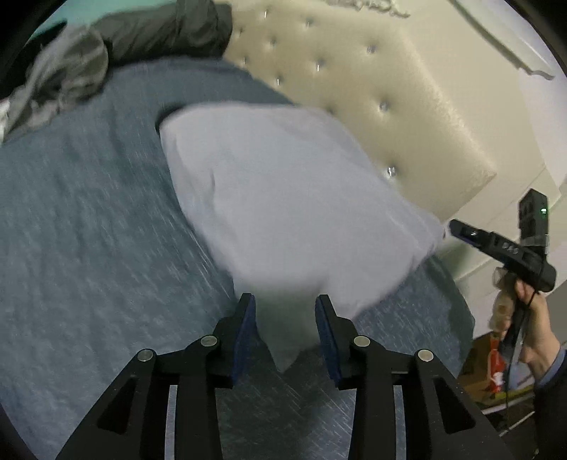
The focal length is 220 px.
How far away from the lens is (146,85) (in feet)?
1.22

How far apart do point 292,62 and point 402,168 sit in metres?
0.39

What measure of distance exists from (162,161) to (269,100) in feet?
1.09

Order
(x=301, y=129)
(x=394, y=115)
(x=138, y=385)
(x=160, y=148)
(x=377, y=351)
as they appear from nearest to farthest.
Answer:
(x=138, y=385)
(x=377, y=351)
(x=301, y=129)
(x=160, y=148)
(x=394, y=115)

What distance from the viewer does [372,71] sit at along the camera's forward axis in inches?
12.70

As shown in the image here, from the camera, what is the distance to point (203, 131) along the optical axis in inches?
9.18

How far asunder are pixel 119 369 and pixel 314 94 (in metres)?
0.61

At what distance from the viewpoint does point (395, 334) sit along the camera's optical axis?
226 mm

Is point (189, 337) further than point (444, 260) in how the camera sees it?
No

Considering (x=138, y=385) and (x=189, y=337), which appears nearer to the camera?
(x=138, y=385)

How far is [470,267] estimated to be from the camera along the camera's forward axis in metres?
0.34

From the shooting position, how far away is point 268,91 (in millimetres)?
495

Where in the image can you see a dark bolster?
(166, 32)

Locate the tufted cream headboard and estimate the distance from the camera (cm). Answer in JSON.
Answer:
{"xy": [372, 105], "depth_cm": 36.5}

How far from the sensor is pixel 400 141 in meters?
0.36

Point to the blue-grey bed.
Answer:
[88, 230]

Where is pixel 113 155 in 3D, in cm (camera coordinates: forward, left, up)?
(23.9, 26.1, 12.9)

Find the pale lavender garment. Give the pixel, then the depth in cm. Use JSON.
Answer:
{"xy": [283, 197], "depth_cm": 21.6}

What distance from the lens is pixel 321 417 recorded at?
15.2cm

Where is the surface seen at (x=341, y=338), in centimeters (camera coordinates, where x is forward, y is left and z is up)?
(8.0, -2.3, -4.0)

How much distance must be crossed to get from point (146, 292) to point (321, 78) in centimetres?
54.0
